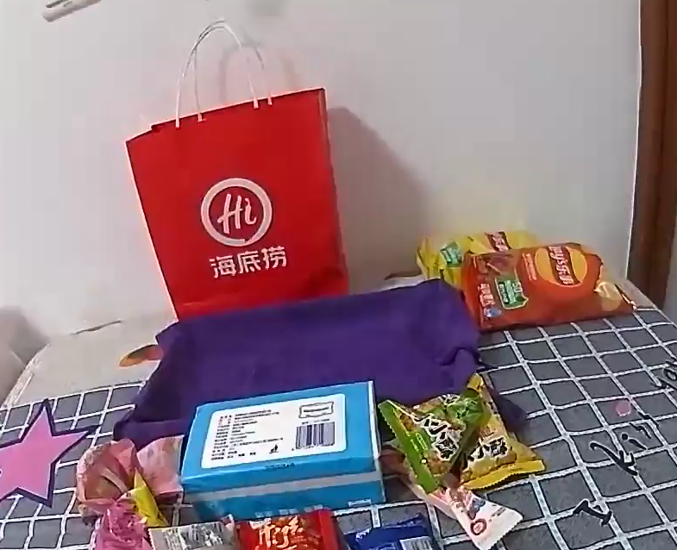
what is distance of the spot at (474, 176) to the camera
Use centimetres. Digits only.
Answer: 73.5
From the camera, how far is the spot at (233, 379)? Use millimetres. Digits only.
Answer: 569
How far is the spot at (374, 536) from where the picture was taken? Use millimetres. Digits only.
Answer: 333
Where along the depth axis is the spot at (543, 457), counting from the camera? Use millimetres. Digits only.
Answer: 389
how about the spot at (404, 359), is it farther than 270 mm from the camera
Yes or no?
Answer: yes
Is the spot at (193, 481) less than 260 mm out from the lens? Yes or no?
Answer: no
